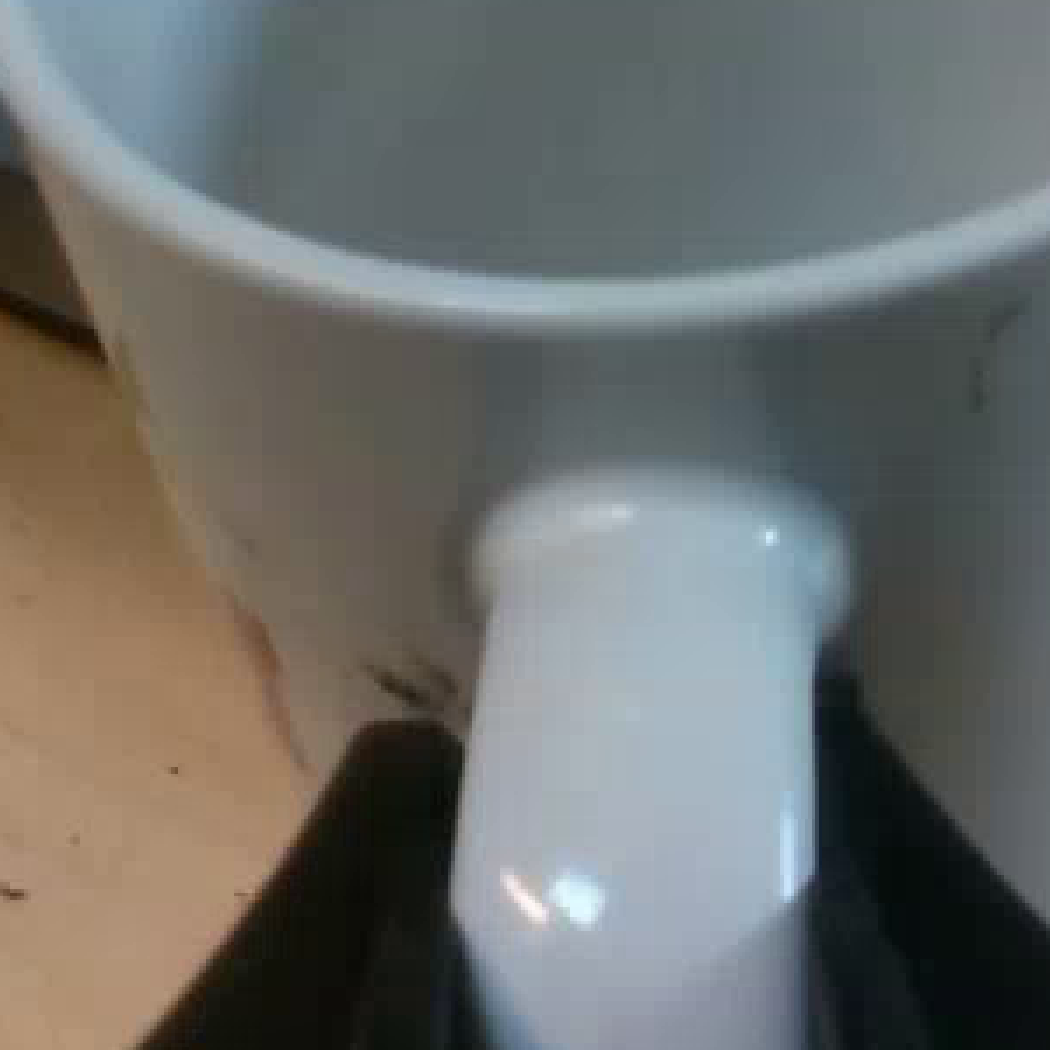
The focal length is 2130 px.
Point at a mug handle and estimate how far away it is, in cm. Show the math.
Position in the image: (631, 869)
Edges: (461, 811), (813, 837)
Apparent span = √((813 − 461)² + (837 − 811)²) = 353 px
Physical span ≈ 1.5 cm
Depth = focal length × physical span ÷ apparent span = 2130 × 1.5 ÷ 353 = 9.1 cm
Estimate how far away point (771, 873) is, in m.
0.088
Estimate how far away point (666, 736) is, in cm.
9.3
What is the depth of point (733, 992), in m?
0.085
